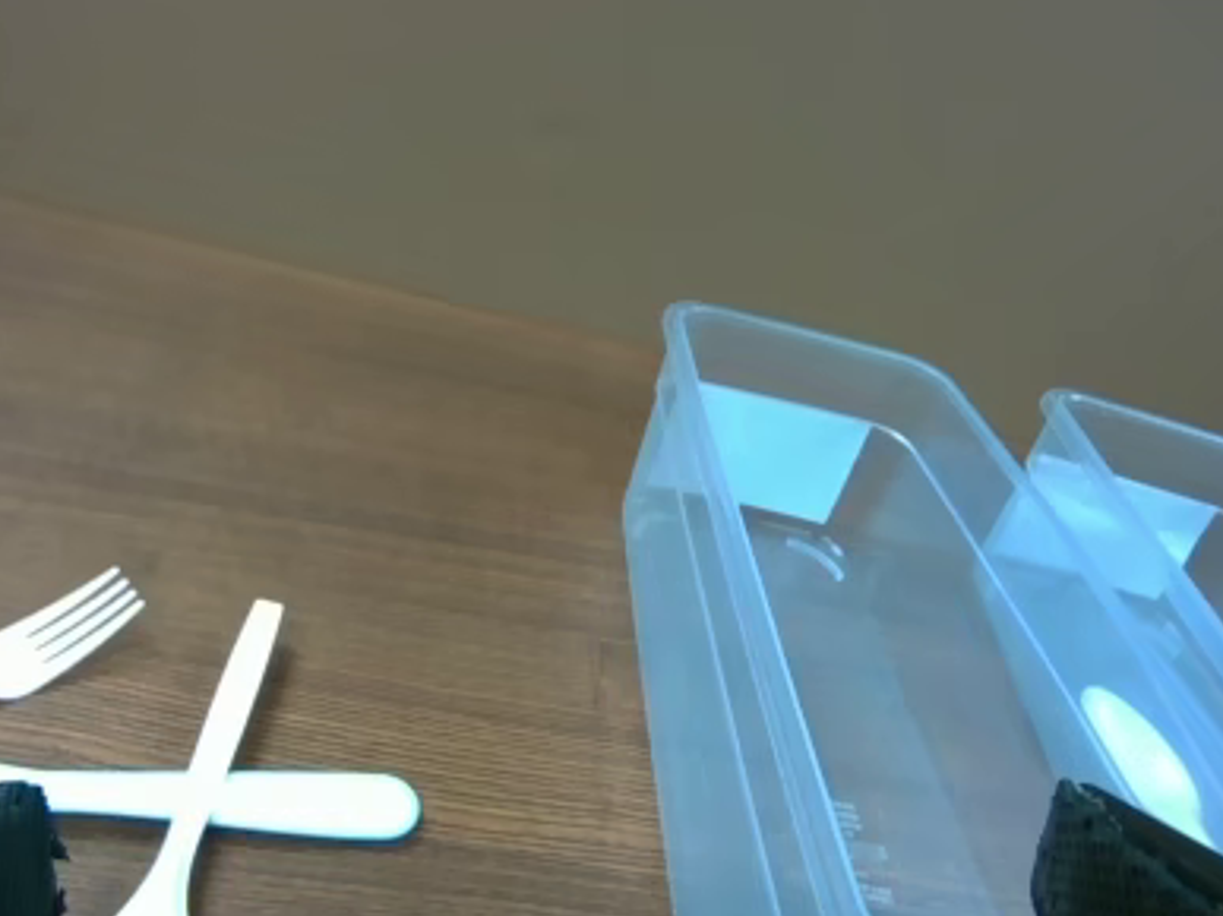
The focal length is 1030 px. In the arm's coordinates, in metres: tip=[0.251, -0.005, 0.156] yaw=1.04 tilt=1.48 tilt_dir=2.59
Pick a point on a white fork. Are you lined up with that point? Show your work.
White fork: pixel (4, 661)
Going straight down, the gripper lands: below the picture
Gap right in the picture ~ -0.122 m
Gap up in the picture ~ 0.164 m
Picture right, in the arm's axes = (cos(yaw), sin(yaw)) = (cos(1.04), sin(1.04)) = (0.506, 0.862)
Picture up, in the arm's axes = (-sin(yaw), cos(yaw)) = (-0.862, 0.506)
Move = gap right * picture right + gap up * picture up = -0.122 * (0.506, 0.862) + 0.164 * (-0.862, 0.506) = (-0.203, -0.022) m
Target = tip + move = (0.251, -0.005) + (-0.203, -0.022) = (0.048, -0.027) m
Distance to move = sqrt((-0.203)**2 + (-0.022)**2) = 0.204 m
Lined up (within 0.02 m)? 0.204 >= 0.02, so no
